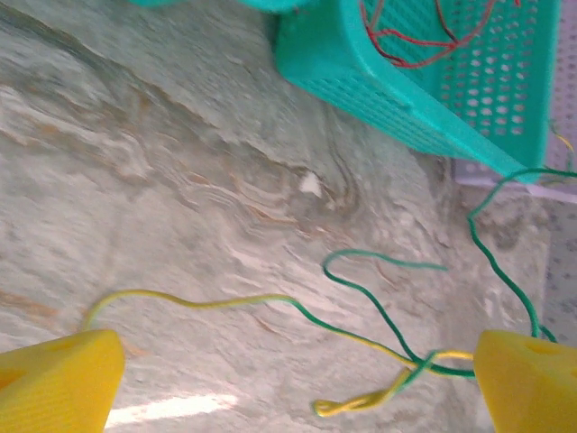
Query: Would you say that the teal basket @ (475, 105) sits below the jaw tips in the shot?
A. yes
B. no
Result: B. no
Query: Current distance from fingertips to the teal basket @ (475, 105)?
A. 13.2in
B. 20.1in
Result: A. 13.2in
